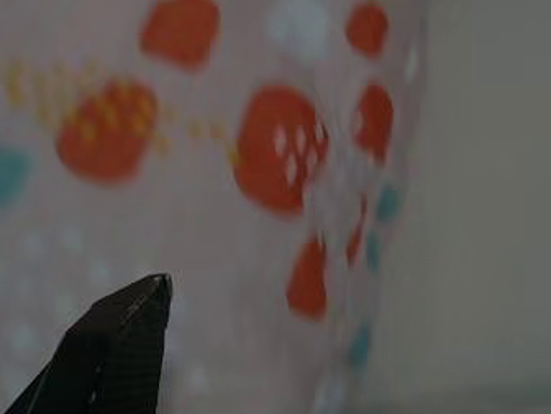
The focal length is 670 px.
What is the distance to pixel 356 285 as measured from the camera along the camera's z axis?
260 millimetres

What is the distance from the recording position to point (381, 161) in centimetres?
27.7

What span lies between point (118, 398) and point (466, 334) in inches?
9.52

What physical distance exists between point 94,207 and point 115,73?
4.9 cm

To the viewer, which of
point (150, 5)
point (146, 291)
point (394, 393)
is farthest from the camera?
point (394, 393)

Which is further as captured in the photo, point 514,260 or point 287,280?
point 514,260

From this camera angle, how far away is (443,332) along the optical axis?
30.2 centimetres

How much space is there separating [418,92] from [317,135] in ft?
0.32

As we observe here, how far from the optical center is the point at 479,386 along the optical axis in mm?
294

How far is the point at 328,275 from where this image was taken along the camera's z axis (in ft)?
0.79

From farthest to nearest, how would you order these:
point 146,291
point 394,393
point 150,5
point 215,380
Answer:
point 394,393 > point 150,5 > point 215,380 > point 146,291

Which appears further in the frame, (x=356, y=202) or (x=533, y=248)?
(x=533, y=248)

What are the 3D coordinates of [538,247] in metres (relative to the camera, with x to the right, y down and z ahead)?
(0.132, 0.020, 0.324)

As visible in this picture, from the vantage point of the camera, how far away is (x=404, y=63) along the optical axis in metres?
0.29

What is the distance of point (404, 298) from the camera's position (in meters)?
0.31

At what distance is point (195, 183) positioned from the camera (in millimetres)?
218

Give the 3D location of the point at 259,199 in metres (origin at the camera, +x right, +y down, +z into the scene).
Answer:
(-0.005, -0.003, 0.226)

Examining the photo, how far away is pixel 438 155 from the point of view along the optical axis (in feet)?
1.17

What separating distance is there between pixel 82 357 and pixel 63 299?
11.6cm

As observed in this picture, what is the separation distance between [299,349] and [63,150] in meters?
0.10

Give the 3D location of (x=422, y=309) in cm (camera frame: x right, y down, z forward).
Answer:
(6.9, 4.8, 30.8)

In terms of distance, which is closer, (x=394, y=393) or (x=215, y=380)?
(x=215, y=380)

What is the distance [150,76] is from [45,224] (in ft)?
0.20
